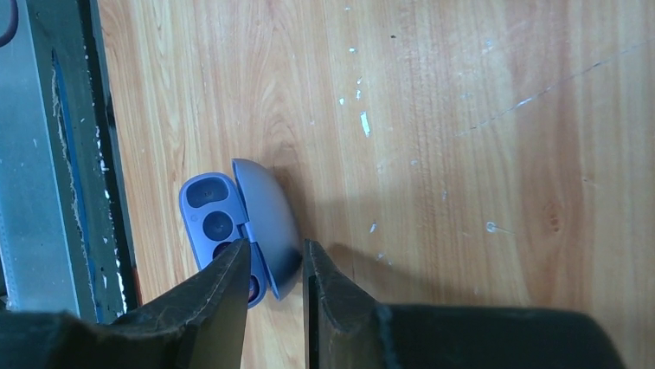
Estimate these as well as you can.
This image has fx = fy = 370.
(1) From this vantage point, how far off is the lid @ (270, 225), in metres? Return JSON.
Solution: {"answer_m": 0.147}
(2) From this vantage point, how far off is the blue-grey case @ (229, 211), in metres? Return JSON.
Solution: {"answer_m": 0.159}
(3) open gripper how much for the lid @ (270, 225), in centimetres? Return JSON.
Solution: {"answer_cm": 2.0}
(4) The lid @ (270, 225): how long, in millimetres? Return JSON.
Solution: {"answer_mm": 54}
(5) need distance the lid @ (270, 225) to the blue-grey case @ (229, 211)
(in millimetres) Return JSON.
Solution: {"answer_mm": 23}
